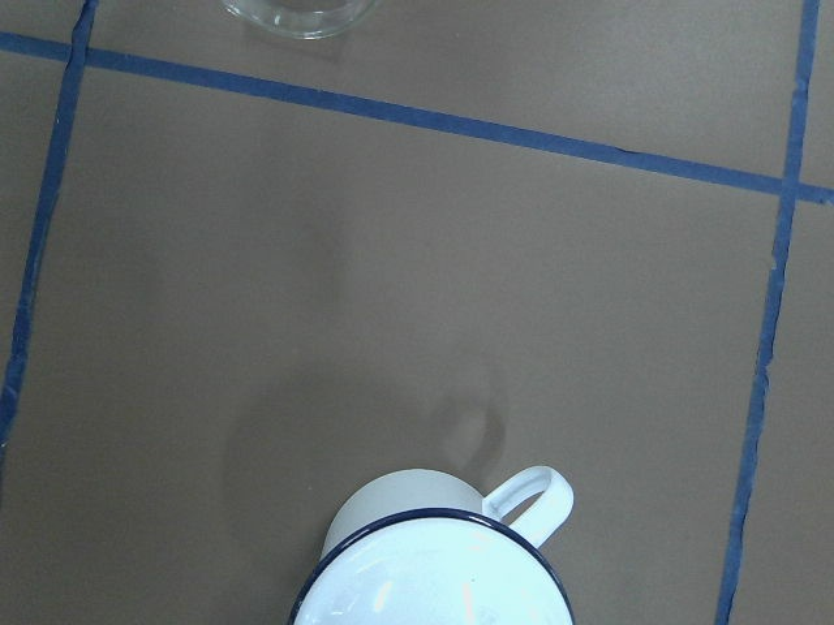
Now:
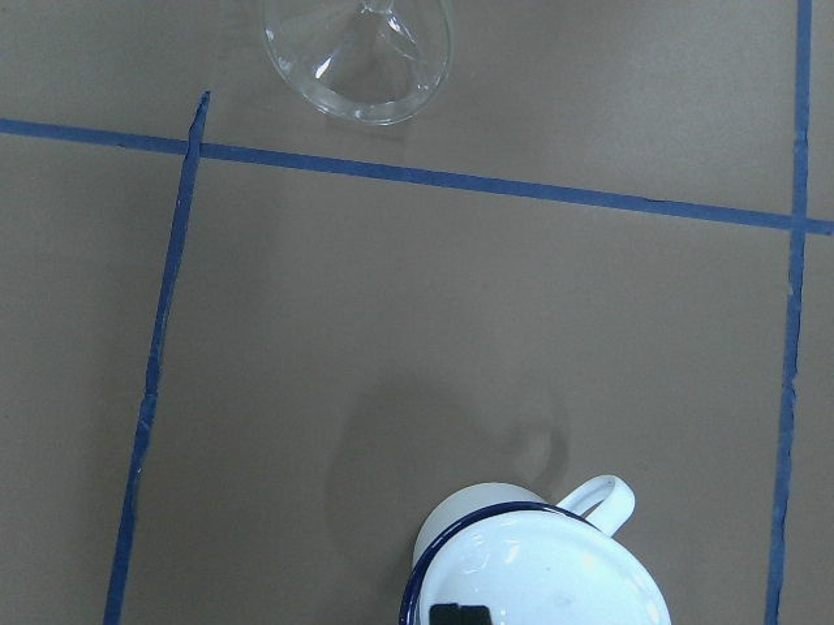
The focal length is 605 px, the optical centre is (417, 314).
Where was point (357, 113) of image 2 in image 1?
[276, 21]
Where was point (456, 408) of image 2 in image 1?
[385, 383]
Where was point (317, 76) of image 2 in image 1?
out of view
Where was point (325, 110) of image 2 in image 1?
[237, 13]
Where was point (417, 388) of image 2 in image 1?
[340, 359]
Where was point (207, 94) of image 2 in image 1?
out of view
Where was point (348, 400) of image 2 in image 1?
[258, 369]
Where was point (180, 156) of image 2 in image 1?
[61, 63]
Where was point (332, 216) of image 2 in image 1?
[247, 149]
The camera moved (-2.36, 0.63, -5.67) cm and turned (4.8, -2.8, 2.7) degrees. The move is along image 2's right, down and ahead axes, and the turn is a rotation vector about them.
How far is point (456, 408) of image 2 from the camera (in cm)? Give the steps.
Same point in image 1: (385, 383)
Lens distortion: small
Without the rotation = (385, 383) rotated by (-4.8, 2.8, -2.7) degrees = (419, 436)
Disparity in x = 419 - 456 = -37 px
Pixels from centre = 419 - 417 = 2 px
Depth = (focal length · move right - pixels from centre · move ahead) / disparity = (605 · (-2.36) - 2 · (-5.67)) / (-37) = (-1427.8 - (-11.34)) / (-37) = -1416.46 / (-37) = 38.3 cm
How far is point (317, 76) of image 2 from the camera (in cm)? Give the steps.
Same point in image 1: out of view, so can't triangulate
Estimated depth ≈ 39.8 cm
